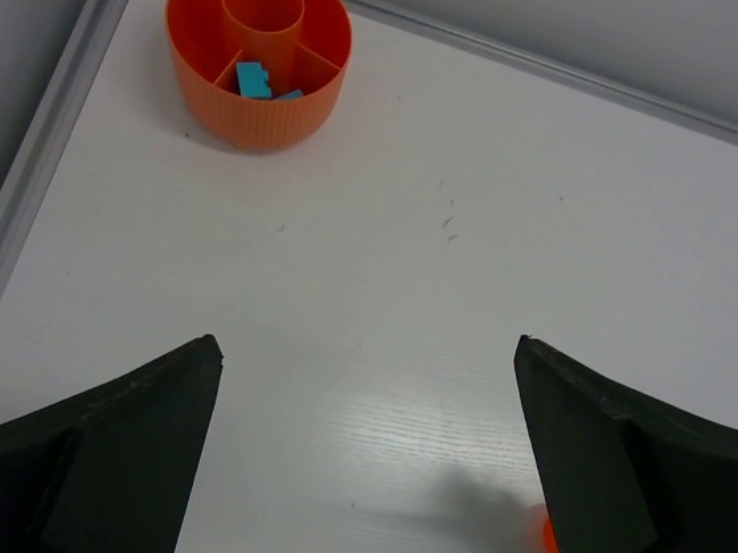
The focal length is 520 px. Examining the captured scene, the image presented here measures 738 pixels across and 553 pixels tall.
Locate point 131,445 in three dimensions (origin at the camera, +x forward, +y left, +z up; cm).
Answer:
(10.1, 4.6, -3.3)

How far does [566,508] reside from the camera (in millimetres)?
106

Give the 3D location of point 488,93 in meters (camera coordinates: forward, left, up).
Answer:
(0.574, -0.134, 0.204)

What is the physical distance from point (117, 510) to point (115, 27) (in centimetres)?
53.2

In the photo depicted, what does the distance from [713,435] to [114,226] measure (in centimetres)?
45.9

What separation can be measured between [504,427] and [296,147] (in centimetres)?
32.7

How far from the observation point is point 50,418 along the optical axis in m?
0.09

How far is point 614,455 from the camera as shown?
0.272 ft

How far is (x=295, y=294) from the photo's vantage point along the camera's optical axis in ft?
1.51

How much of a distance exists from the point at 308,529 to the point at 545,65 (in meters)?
0.56

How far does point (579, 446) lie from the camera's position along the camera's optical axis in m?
0.10

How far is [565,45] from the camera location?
616 mm

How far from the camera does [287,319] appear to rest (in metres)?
0.45

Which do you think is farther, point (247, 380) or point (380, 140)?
point (380, 140)

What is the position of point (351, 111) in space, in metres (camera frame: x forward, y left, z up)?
(0.528, 0.018, 0.167)

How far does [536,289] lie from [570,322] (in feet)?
0.16

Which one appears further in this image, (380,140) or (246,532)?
(380,140)

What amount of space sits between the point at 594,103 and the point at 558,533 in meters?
0.60

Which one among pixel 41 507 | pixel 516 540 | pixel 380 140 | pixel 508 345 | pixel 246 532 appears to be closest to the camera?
pixel 41 507

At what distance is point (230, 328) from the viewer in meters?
0.44

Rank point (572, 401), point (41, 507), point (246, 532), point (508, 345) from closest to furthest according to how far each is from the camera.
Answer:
point (41, 507), point (572, 401), point (246, 532), point (508, 345)

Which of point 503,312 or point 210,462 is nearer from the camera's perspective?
point 210,462

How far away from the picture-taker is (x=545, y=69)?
23.91 inches
